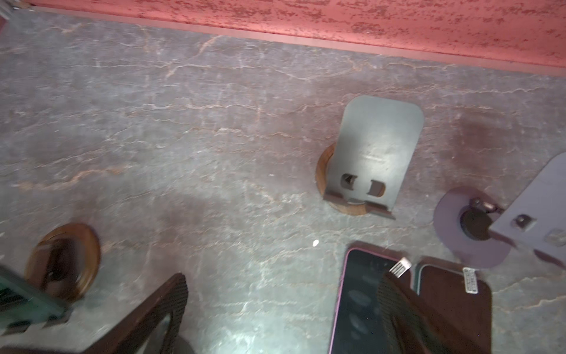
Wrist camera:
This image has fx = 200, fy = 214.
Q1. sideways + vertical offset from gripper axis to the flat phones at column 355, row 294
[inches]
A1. 3.3 in to the right / 4.8 in down

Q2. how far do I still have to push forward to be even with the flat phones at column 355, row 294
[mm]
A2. Around 75 mm

